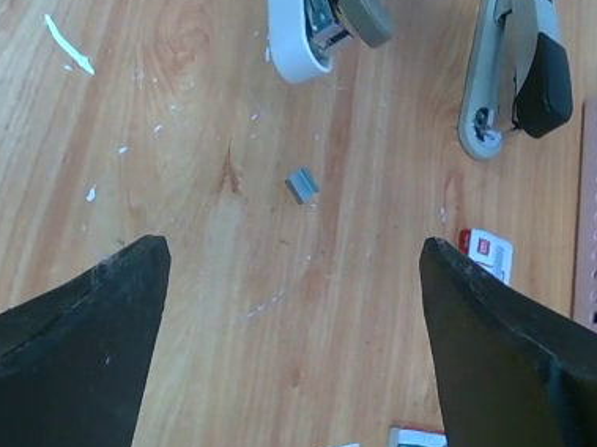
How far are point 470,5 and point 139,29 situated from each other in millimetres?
248

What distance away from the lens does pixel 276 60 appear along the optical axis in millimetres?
230

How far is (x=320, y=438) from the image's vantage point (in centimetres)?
33.5

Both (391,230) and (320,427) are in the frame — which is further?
(391,230)

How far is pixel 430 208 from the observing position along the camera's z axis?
1.281ft

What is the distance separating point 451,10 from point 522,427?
39.1 centimetres

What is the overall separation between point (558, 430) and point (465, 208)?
350mm

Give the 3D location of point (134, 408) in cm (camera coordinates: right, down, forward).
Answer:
(-3.4, 3.8, 13.1)

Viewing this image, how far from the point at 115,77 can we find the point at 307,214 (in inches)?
4.91

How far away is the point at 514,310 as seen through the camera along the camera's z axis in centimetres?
9.8

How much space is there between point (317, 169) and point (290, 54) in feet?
0.425

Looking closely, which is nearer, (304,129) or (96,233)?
(96,233)

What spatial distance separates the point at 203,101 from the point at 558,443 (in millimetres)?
277

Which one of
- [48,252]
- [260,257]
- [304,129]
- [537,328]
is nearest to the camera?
[537,328]

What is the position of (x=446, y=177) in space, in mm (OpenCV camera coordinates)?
(98, -31, 400)

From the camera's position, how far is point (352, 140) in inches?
14.34

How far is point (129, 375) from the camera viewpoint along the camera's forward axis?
125 mm

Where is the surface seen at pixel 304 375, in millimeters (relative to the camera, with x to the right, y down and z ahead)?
(4, 80, 333)

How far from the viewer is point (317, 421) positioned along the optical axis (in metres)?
0.335

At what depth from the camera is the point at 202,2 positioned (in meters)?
0.323

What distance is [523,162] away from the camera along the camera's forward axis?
440 mm

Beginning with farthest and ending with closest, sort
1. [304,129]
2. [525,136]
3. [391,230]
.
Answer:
[525,136] → [391,230] → [304,129]

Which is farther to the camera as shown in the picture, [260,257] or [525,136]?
[525,136]
